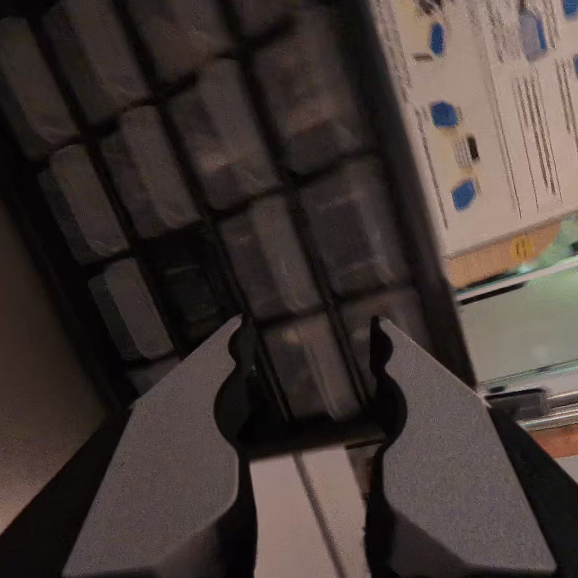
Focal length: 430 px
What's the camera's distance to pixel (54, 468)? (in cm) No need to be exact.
About 22 centimeters.
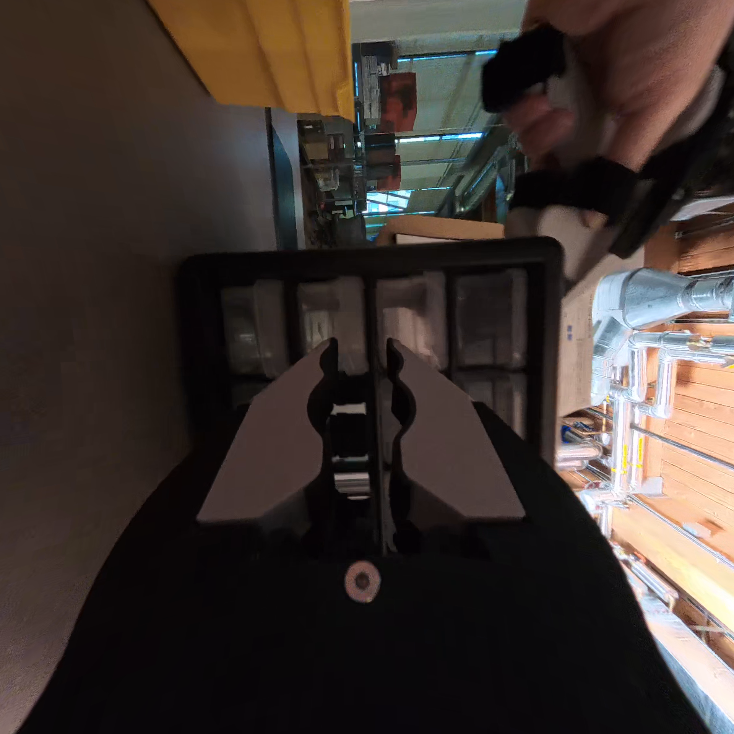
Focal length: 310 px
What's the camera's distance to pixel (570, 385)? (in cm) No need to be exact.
About 55 centimeters.
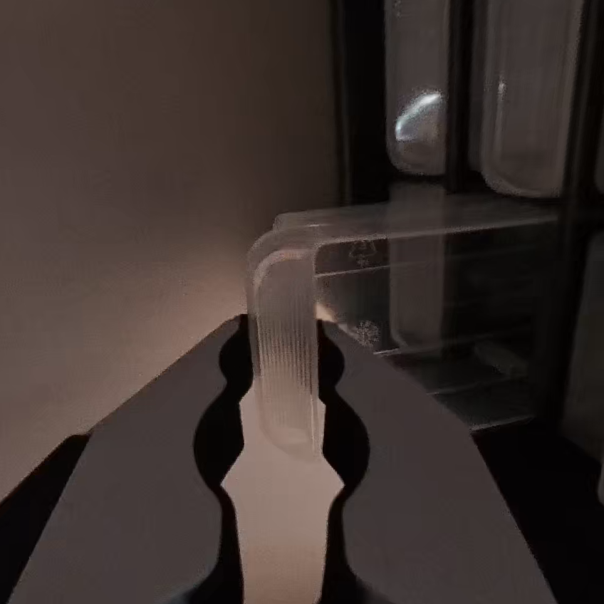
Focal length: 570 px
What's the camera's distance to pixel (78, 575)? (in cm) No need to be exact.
About 7 centimeters.
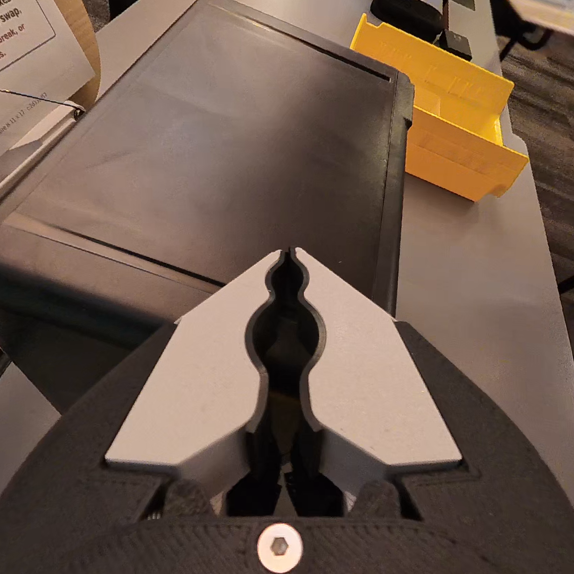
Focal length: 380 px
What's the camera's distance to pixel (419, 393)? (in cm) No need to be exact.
About 8 centimeters.
